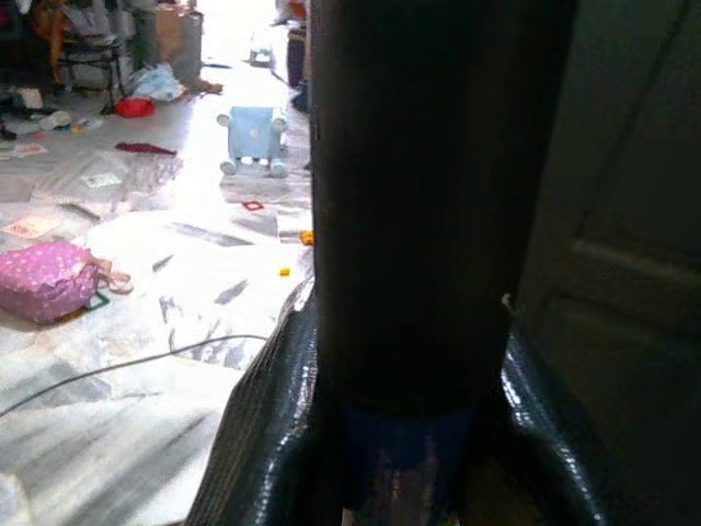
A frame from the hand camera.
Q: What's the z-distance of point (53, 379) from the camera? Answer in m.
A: ~1.018 m.
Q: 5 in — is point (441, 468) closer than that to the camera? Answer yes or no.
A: Yes.
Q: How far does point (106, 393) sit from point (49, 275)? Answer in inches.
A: ~14.2 in.
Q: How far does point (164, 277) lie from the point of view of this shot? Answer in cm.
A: ~138.0 cm.
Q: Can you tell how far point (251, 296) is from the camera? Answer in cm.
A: ~136.4 cm.
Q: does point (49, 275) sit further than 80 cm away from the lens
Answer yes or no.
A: Yes.
